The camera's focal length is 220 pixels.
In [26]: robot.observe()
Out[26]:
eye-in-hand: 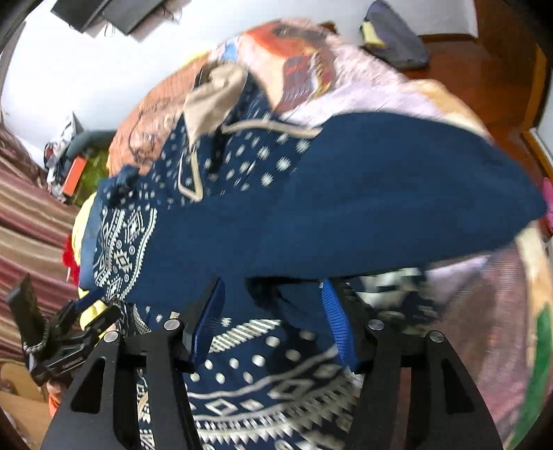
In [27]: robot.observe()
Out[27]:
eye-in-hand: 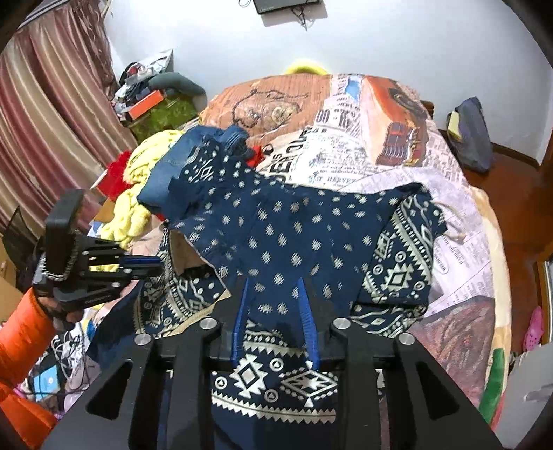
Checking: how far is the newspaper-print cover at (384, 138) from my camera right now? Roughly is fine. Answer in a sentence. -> I'd say 45 cm.
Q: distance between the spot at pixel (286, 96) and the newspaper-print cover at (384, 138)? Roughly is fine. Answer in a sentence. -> They're about 37 cm apart.
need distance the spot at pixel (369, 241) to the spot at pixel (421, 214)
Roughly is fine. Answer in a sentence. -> That's roughly 8 cm.
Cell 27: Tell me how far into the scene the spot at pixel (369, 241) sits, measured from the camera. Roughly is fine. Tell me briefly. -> Maybe 24 cm.
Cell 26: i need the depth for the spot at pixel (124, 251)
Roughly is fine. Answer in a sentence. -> The camera is 27 cm from the spot at pixel (124, 251).
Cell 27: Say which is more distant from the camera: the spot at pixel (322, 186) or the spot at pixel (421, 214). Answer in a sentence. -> The spot at pixel (322, 186) is the farther one.
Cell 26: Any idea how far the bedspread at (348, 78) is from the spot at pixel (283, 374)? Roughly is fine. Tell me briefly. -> Just about 38 cm.
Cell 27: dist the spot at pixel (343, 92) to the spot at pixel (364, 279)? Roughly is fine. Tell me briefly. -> 55 cm
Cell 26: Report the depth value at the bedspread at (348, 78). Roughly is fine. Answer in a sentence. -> That's 27 cm.
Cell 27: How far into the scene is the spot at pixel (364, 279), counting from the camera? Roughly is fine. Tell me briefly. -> 22 cm.
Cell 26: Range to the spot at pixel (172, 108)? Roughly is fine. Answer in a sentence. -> I'd say 51 cm.
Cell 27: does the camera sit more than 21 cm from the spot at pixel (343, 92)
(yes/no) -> yes
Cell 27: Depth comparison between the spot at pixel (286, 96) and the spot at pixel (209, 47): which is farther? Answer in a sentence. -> I think the spot at pixel (209, 47).
